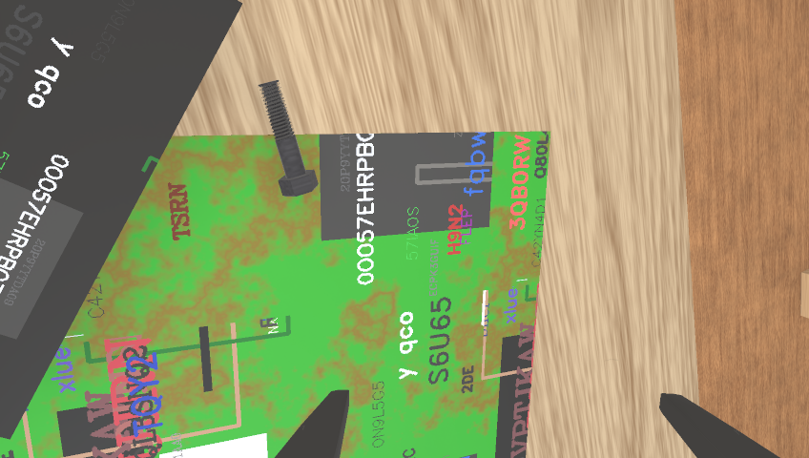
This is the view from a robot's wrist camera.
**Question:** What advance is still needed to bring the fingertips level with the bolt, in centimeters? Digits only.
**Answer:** 10.7

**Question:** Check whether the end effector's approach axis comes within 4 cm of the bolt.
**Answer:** Nope.

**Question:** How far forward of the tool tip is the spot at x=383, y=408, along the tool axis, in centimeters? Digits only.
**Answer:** 13.4

